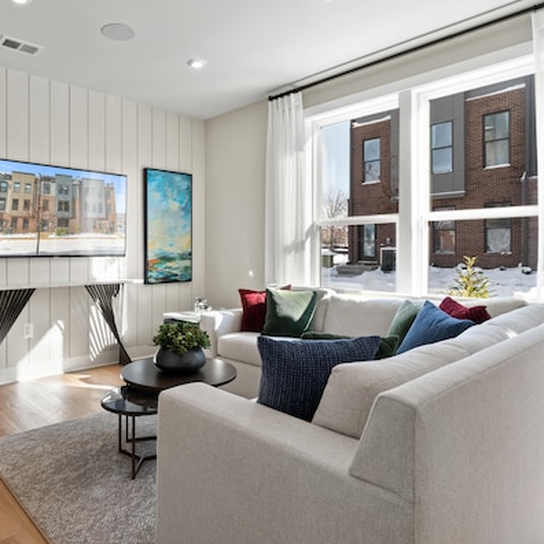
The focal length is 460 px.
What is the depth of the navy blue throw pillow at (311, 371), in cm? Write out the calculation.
Edges: (256, 345), (380, 345)
True size: about 38.1 cm
Apparent size = 380 - 256 = 124 px
Distance from the camera = focal length * true size / apparent size = 460 * 38.1 / 124 = 141.3 cm
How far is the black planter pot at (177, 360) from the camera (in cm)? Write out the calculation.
Edges: (153, 360), (206, 361)
True size: about 28.8 cm
Apparent size = sqrt((206 - 153)^2 + (361 - 360)^2) = 53 px
Distance from the camera = focal length * true size / apparent size = 460 * 28.8 / 53 = 250.0 cm
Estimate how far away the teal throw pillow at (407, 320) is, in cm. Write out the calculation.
Edges: (419, 301), (397, 341)
True size: about 27.9 cm
Apparent size = sqrt((419 - 397)^2 + (341 - 301)^2) = 46 px
Distance from the camera = focal length * true size / apparent size = 460 * 27.9 / 46 = 279.0 cm
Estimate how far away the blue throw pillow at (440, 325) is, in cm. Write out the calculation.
Edges: (397, 348), (474, 324)
True size: about 39.2 cm
Apparent size = sqrt((474 - 397)^2 + (348 - 324)^2) = 81 px
Distance from the camera = focal length * true size / apparent size = 460 * 39.2 / 81 = 222.6 cm
